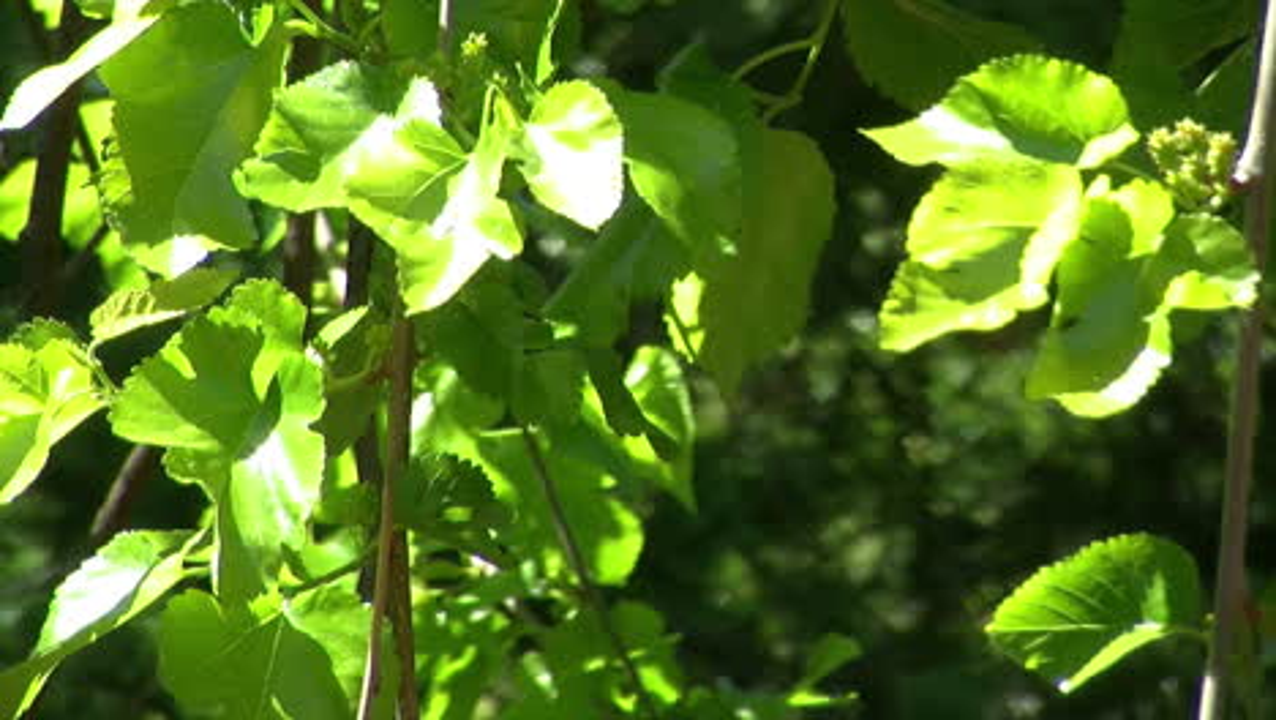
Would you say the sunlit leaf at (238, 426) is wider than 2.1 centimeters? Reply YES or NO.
YES
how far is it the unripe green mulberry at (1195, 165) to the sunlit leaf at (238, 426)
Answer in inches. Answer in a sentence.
The distance separating the unripe green mulberry at (1195, 165) and the sunlit leaf at (238, 426) is roughly 9 inches.
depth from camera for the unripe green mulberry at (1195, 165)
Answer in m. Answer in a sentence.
Measured from the camera, the unripe green mulberry at (1195, 165) is 0.78 meters away.
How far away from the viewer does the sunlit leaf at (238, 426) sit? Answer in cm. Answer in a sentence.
Relative to the camera, the sunlit leaf at (238, 426) sits at a depth of 85 centimeters.
